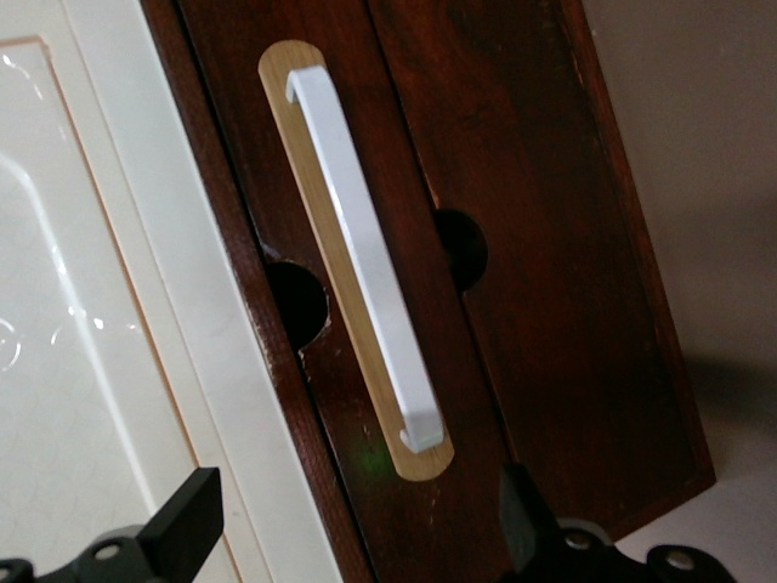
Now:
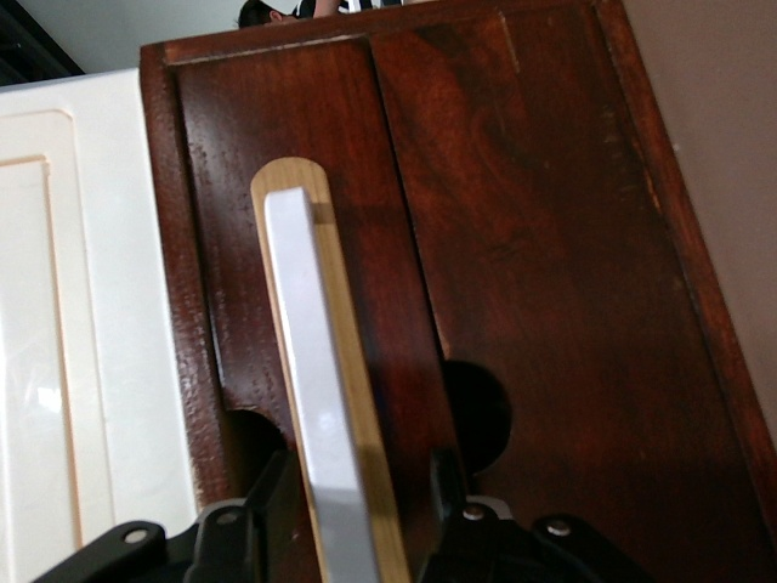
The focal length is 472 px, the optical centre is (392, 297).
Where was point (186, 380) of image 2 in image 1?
[229, 242]
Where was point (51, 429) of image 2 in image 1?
[115, 294]
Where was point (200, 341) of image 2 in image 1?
[236, 209]
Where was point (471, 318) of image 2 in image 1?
[452, 175]
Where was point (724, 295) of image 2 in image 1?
[625, 149]
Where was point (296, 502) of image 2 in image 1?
[336, 327]
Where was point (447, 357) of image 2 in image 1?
[437, 207]
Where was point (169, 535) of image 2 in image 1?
[242, 364]
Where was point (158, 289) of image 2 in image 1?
[188, 166]
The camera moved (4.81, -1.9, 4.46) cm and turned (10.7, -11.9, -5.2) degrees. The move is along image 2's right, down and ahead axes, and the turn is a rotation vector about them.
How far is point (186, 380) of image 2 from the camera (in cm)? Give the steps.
Same point in image 1: (229, 242)
Lens distortion: small
Corrected for the turn = (229, 242) rotated by (-10.7, 11.9, 5.2) degrees = (335, 322)
Parallax in x = 335 − 186 = 149 px
Pixels from centre = 335 − 392 = -57 px
Depth = (focal length × move right − pixels from centre × move ahead) / parallax = (472 × 4.81 − (-57) × 4.46) / 149 = (2270.32 − (-254.22)) / 149 = 2524.54 / 149 = 16.9 cm
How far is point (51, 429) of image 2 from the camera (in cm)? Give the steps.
Same point in image 1: (115, 294)
Lens distortion: small
Corrected for the turn = (115, 294) rotated by (-10.7, 11.9, 5.2) degrees = (229, 360)
Parallax in x = 229 − 51 = 178 px
Pixels from centre = 229 − 392 = -163 px
Depth = (focal length × move right − pixels from centre × move ahead) / parallax = (472 × 4.81 − (-163) × 4.46) / 178 = (2270.32 − (-726.98)) / 178 = 2997.3 / 178 = 16.8 cm
